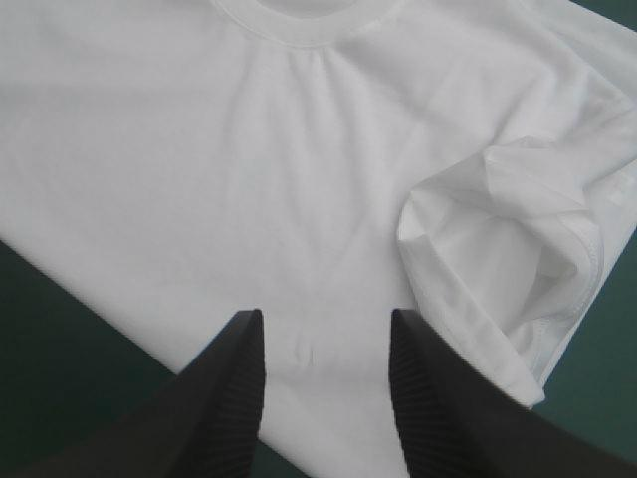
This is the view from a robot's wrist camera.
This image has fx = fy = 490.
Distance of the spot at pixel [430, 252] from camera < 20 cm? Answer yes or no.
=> no
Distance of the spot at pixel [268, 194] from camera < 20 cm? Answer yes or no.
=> no
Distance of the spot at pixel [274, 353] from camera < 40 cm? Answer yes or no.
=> yes
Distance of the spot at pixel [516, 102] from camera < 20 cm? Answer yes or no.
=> no
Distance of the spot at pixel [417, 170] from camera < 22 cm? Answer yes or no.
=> no
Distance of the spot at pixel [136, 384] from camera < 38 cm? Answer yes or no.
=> yes
